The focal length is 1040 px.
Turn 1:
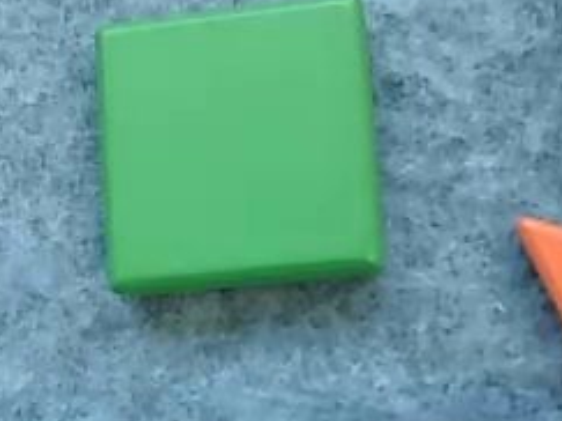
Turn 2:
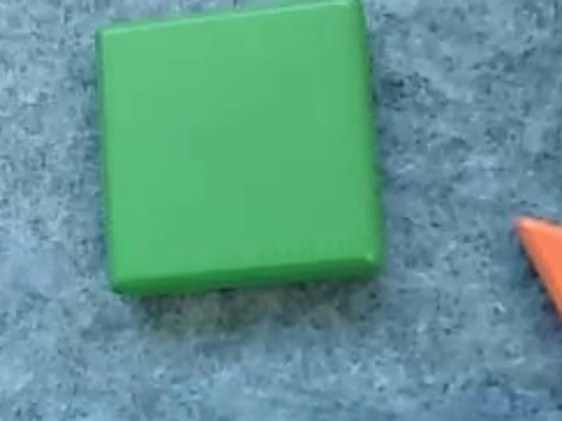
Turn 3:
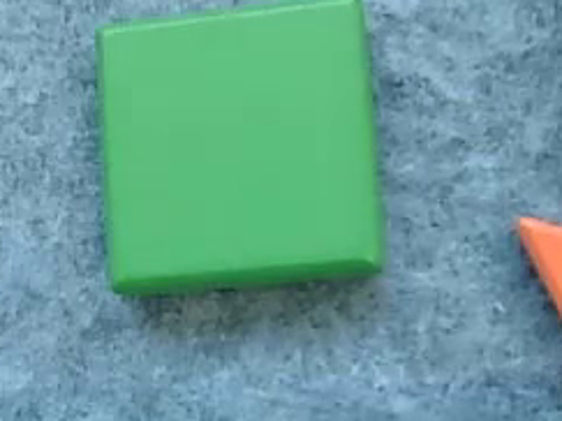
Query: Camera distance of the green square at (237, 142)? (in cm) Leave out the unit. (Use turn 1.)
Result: 12.9
